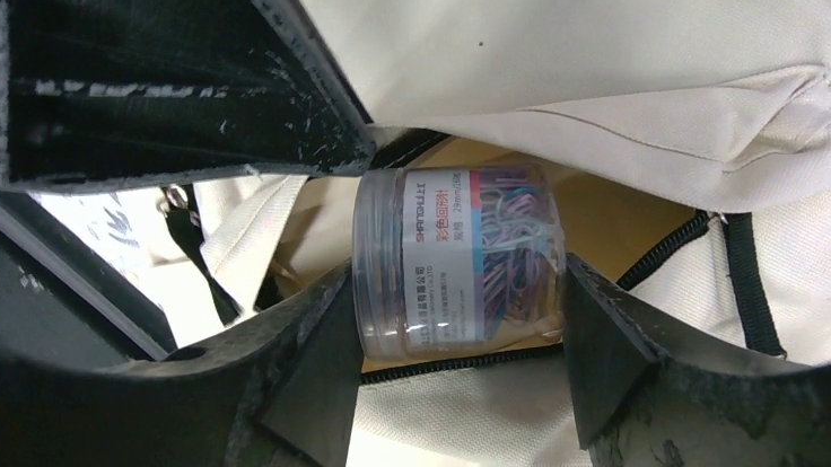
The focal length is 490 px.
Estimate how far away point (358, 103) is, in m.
0.131
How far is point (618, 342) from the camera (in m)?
0.084
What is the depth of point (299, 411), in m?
0.081
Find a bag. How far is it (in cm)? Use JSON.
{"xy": [702, 63], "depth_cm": 16.3}
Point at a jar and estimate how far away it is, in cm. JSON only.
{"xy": [456, 229], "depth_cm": 12.2}
